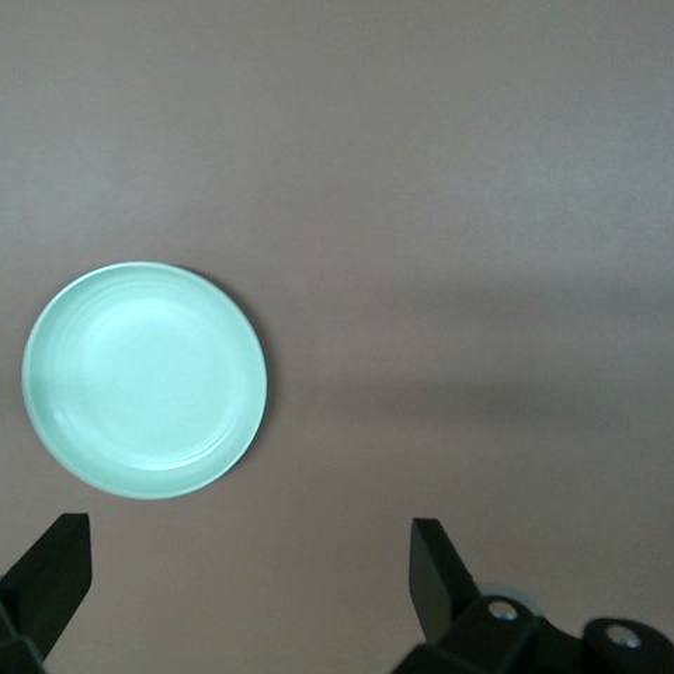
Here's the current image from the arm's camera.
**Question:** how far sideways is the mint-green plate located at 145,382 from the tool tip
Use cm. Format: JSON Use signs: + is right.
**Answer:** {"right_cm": -11.0}

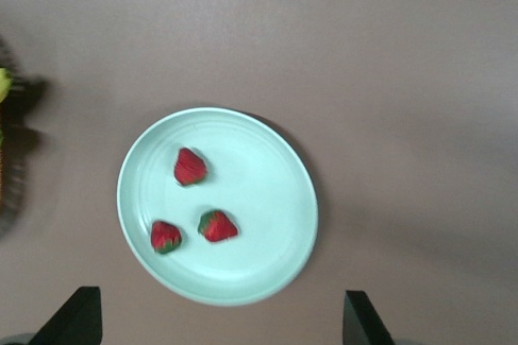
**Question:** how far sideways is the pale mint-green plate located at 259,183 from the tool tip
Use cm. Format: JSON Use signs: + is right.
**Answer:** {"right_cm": 1.9}

